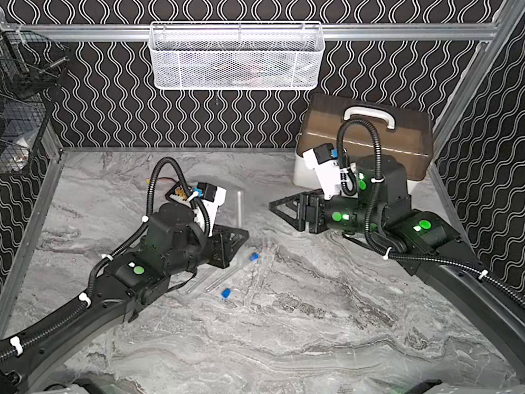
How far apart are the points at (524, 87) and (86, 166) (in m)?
1.145
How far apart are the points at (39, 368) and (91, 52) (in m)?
0.809
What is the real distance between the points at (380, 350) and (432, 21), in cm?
78.2
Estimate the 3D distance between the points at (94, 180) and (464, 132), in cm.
107.8
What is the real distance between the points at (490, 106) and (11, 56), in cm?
120.7
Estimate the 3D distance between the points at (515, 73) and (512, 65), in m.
0.030
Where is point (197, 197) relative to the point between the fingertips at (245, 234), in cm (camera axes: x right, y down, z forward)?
-8.9, -7.4, -9.8
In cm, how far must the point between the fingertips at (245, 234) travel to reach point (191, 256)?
15.2
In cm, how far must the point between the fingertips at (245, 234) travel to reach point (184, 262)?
16.5
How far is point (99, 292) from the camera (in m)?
0.536
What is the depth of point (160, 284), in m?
0.587
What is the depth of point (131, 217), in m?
1.080
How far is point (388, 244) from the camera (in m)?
0.546
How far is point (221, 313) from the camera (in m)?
0.909
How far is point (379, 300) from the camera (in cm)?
92.7
